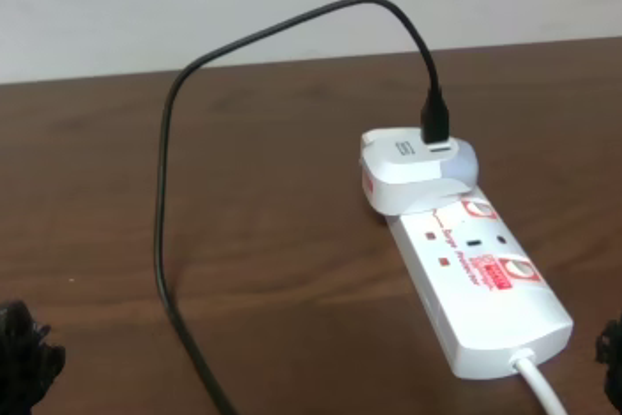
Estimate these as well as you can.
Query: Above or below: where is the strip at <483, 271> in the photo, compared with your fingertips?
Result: above
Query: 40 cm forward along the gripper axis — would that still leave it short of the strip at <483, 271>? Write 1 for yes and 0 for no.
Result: 0
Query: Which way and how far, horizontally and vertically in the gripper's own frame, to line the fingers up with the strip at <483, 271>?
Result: right: 8.9 cm and down: 11.8 cm
